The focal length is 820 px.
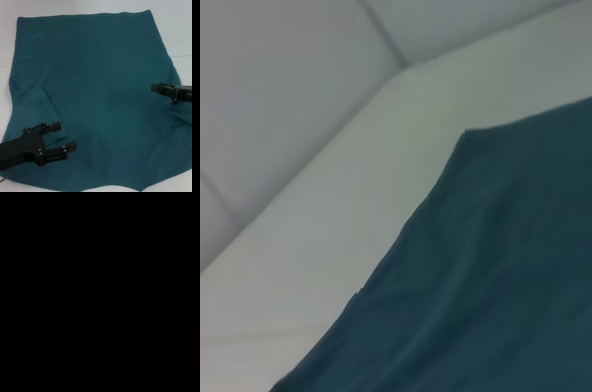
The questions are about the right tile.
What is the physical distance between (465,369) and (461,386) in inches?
0.51

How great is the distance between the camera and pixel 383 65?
4.029 ft

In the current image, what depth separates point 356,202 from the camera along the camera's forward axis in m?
0.854

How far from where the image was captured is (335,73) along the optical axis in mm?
1168

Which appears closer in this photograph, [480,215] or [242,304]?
[480,215]

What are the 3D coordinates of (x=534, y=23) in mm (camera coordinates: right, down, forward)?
(177, -220, 1037)

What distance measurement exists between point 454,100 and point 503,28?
0.632 feet

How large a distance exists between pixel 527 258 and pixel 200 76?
0.609m

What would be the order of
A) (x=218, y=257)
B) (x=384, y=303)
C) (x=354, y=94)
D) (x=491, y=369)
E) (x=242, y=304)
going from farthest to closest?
(x=354, y=94), (x=218, y=257), (x=242, y=304), (x=384, y=303), (x=491, y=369)

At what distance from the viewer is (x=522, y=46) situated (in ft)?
3.232

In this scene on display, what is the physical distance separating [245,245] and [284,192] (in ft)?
0.376

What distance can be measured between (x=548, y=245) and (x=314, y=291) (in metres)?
0.253

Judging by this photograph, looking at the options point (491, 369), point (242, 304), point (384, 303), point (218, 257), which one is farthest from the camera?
point (218, 257)

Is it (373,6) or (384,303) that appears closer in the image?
(384,303)

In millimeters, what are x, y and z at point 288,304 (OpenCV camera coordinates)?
(-95, 96, 731)

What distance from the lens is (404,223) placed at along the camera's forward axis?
0.733m

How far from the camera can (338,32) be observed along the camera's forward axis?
1176 millimetres

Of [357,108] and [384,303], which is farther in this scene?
[357,108]

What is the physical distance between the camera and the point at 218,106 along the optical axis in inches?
40.75

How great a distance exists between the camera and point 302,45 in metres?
1.129

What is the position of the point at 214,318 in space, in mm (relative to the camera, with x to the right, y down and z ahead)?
(-176, 119, 807)

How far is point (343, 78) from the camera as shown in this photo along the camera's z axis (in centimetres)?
117.7

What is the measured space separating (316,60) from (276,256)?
1.257 feet
